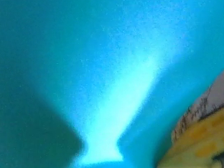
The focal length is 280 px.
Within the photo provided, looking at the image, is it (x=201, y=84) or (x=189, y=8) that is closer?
(x=189, y=8)

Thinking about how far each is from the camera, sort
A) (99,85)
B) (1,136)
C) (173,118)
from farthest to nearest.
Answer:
(173,118) → (99,85) → (1,136)

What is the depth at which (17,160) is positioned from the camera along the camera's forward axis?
0.322 ft

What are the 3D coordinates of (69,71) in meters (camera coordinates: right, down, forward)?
(-0.016, -0.005, 0.106)

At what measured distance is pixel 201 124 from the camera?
5.78 inches

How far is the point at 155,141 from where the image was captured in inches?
5.44

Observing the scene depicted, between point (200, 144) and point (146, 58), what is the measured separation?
0.049 m

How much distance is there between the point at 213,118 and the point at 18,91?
0.328 ft

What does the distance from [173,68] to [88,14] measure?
53 mm

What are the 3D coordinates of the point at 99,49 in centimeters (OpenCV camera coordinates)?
(-0.5, -1.4, 11.2)

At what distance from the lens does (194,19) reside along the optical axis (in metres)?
0.135

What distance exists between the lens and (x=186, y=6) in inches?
5.13

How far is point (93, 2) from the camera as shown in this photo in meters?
0.108

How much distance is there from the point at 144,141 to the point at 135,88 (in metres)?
0.027

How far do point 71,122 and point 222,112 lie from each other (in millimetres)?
81

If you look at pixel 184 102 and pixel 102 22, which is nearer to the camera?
pixel 102 22

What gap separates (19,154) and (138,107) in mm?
55

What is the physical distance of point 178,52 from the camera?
0.137 m

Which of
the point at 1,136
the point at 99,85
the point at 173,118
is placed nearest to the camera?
the point at 1,136

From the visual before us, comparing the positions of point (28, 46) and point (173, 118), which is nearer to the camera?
point (28, 46)

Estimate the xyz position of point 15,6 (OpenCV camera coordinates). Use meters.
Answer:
(-0.031, -0.025, 0.093)

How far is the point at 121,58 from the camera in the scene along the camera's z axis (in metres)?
0.119

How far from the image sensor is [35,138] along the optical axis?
0.101 m
